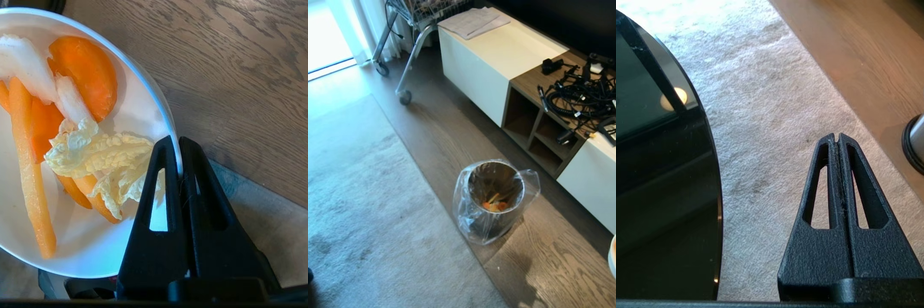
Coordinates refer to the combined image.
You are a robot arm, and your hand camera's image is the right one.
Operator: Work out how far the spot at pixel column 837, row 125 is from the camera's viewpoint.
Robot: Approx. 855 millimetres.
Operator: Tell me the distance from the viewpoint to the spot at pixel column 856, row 68.
Robot: Approx. 957 millimetres.
Operator: How far does the spot at pixel column 729, row 147 lie from the point of view of this shot?
Robot: Approx. 851 millimetres.
